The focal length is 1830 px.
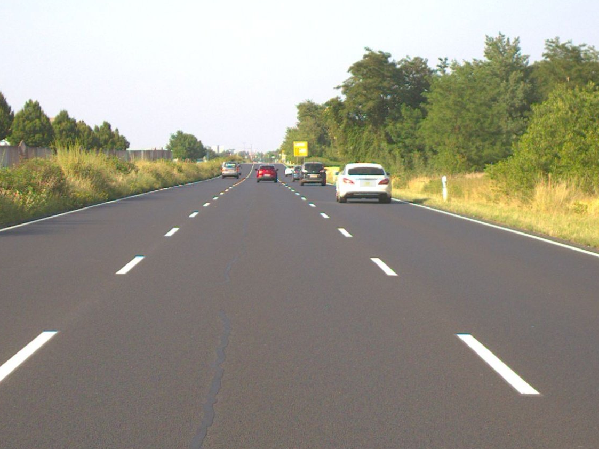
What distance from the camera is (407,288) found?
20.9 metres

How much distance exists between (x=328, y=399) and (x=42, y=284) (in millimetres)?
10149

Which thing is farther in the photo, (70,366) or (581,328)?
(581,328)

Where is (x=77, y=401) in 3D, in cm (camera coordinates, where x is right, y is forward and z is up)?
(-137, 1127, -108)

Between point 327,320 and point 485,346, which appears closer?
point 485,346

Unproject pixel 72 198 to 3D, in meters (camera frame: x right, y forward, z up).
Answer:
(-6.61, 53.18, 0.75)

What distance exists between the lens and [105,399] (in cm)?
1132

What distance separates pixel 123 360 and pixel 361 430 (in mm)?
3745

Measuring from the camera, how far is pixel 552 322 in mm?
17163

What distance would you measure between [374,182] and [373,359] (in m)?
50.0

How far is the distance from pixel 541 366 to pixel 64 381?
140 inches

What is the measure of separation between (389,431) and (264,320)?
6754 millimetres

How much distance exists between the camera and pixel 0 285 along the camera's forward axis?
69.3ft

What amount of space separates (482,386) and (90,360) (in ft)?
9.86

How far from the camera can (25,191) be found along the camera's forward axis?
4399 centimetres

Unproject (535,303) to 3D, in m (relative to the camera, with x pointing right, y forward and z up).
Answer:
(2.48, 19.26, -0.82)

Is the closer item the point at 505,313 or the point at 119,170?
the point at 505,313

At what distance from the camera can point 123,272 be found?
23378mm

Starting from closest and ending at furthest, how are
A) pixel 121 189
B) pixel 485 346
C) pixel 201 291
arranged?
pixel 485 346 < pixel 201 291 < pixel 121 189

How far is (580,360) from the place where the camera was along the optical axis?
45.3ft

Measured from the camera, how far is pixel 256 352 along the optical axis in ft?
46.1

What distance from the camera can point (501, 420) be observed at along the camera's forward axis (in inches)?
418

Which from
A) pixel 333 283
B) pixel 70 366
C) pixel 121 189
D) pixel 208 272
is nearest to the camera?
pixel 70 366
